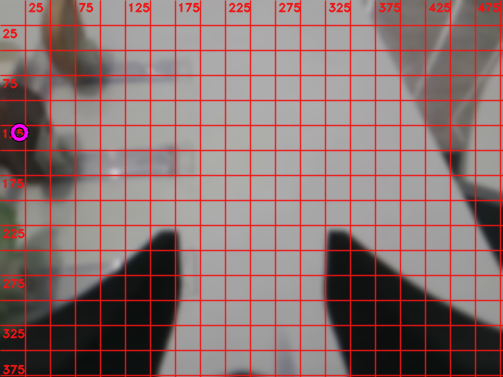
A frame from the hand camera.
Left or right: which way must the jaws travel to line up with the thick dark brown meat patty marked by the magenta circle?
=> left
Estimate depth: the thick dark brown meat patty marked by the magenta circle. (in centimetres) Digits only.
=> 32.8
